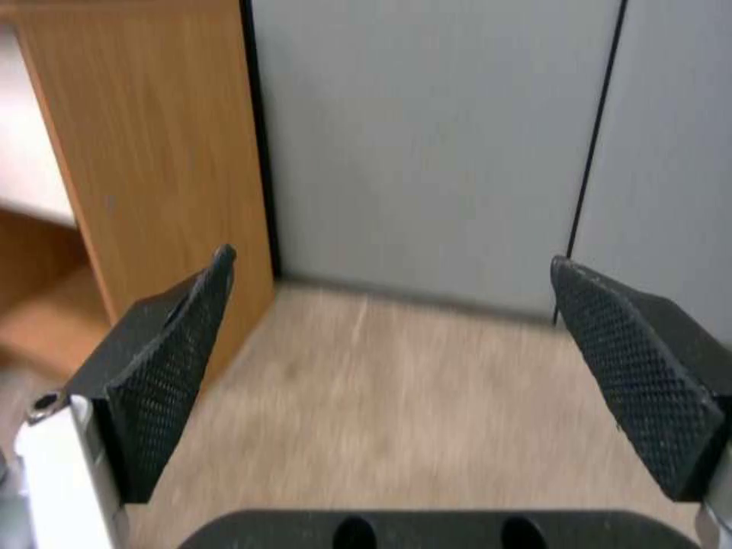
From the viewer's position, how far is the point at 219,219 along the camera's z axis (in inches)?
23.12

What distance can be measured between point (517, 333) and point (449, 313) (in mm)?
124

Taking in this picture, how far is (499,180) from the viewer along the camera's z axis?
61.1 centimetres

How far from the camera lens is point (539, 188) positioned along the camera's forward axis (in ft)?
1.97

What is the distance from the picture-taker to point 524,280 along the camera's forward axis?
2.207ft

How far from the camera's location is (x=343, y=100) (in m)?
0.62

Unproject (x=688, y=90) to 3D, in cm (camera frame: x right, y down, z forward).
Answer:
(44.0, -18.8, 49.8)

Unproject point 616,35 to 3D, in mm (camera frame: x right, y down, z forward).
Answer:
(339, -242, 495)

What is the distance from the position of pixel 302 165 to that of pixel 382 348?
29.3 centimetres

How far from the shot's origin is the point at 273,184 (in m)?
0.72

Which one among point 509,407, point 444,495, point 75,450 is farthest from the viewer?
point 509,407

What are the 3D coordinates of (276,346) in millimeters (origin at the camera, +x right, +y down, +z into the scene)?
(-157, 95, 649)

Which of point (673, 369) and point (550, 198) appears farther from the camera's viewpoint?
point (550, 198)

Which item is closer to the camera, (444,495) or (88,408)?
(88,408)

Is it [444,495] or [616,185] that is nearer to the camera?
[444,495]

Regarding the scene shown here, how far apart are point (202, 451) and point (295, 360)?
177 mm

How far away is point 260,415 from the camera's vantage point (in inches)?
21.39

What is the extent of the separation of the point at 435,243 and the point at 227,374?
402 mm

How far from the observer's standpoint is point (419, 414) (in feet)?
1.78

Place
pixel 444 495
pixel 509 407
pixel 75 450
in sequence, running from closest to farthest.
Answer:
1. pixel 75 450
2. pixel 444 495
3. pixel 509 407

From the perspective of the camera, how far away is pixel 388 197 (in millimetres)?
674

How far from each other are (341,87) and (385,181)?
0.14m

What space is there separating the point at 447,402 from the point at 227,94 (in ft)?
1.59
